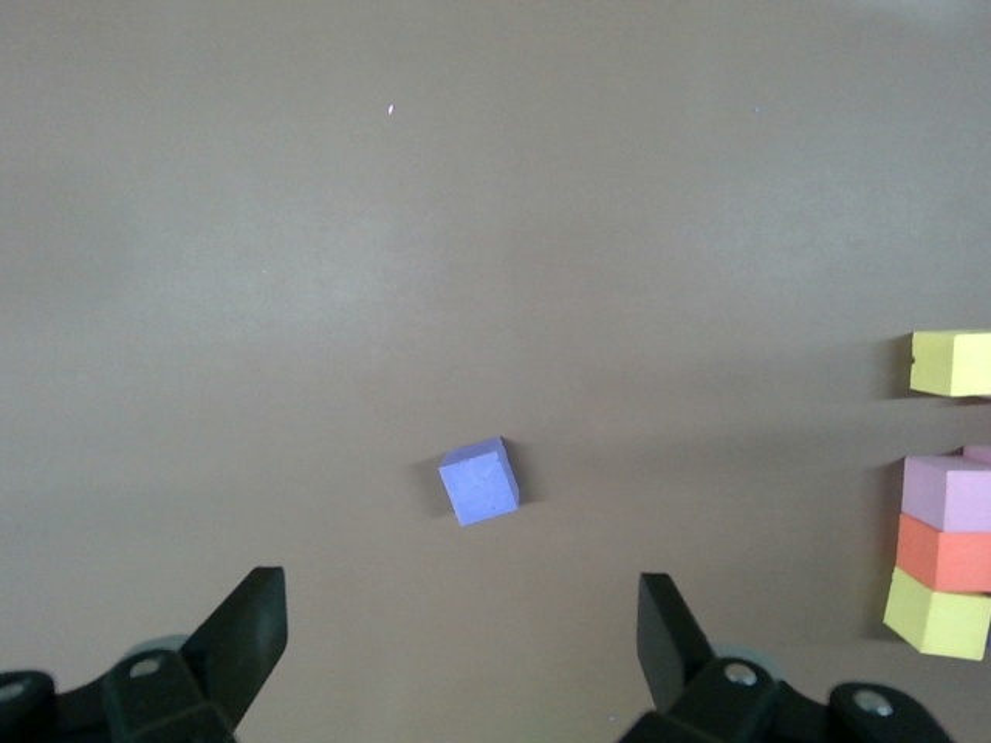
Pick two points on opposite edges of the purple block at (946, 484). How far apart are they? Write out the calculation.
Physical size ≈ 7.1 cm
Edge pixels: (946, 457), (946, 530)
Size in the image = 530 - 457 = 73 px
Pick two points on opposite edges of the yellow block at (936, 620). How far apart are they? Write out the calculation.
Physical size ≈ 6.4 cm
Edge pixels: (926, 653), (945, 593)
Size in the image = sqrt((945 - 926)^2 + (653 - 593)^2) = 63 px
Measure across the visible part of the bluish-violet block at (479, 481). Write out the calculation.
Physical size ≈ 6.5 cm
Edge pixels: (447, 492), (512, 471)
Size in the image = sqrt((512 - 447)^2 + (492 - 471)^2) = 68 px
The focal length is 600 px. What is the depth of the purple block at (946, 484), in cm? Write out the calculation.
Distance from the camera = focal length * physical size / size in the image = 600 * 7.1 / 73 = 58.4 cm
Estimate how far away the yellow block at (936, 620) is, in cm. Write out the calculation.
Distance from the camera = focal length * physical size / size in the image = 600 * 6.4 / 63 = 61.0 cm
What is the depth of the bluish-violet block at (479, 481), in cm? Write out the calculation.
Distance from the camera = focal length * physical size / size in the image = 600 * 6.5 / 68 = 57.4 cm
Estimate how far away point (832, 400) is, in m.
0.61
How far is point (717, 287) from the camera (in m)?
0.60
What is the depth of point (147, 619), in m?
0.66
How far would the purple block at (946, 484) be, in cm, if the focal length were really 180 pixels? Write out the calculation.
Distance from the camera = focal length * physical size / size in the image = 180 * 7.1 / 73 = 17.5 cm
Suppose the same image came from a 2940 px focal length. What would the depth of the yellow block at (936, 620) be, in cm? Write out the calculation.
Distance from the camera = focal length * physical size / size in the image = 2940 * 6.4 / 63 = 298.7 cm
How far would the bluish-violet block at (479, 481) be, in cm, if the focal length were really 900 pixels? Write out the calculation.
Distance from the camera = focal length * physical size / size in the image = 900 * 6.5 / 68 = 86.0 cm
